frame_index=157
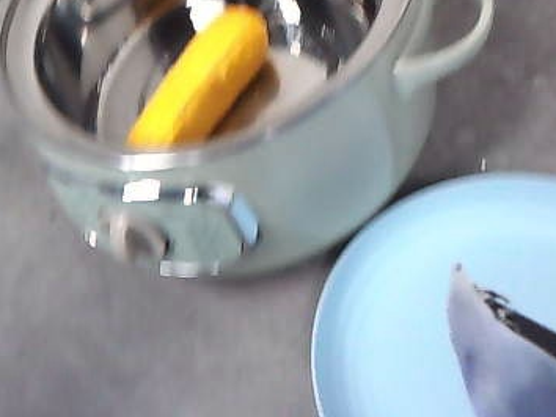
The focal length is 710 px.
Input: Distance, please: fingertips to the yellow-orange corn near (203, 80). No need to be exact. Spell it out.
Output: Two hundred ninety millimetres
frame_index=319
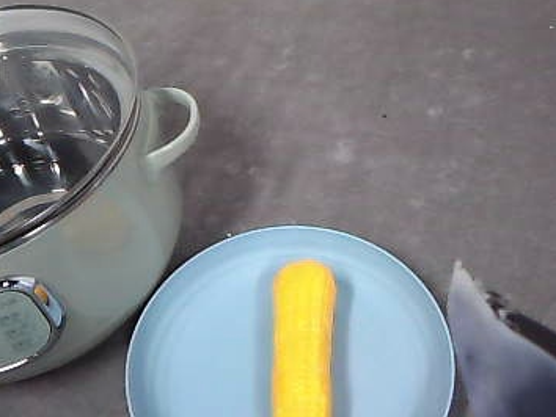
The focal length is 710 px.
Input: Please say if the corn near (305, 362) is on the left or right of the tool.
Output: Right
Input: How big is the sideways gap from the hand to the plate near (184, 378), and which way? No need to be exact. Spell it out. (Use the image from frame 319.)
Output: Left sixteen millimetres
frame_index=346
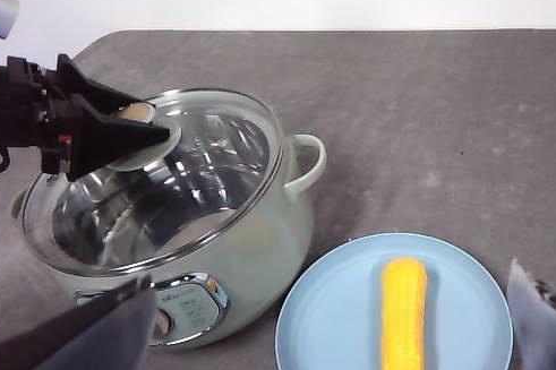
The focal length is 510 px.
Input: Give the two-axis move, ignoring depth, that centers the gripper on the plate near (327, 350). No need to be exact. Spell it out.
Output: Left seven millimetres, down two hundred twenty-one millimetres
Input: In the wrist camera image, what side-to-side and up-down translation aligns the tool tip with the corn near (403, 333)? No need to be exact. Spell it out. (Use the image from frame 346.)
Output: Right fifty-five millimetres, down one hundred eighty-four millimetres
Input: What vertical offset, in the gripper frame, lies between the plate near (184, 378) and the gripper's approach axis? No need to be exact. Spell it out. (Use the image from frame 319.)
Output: Down two hundred twenty millimetres
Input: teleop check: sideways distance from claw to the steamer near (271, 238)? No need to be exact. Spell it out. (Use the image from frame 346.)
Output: Left fifty-five millimetres
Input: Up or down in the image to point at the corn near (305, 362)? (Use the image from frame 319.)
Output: Down
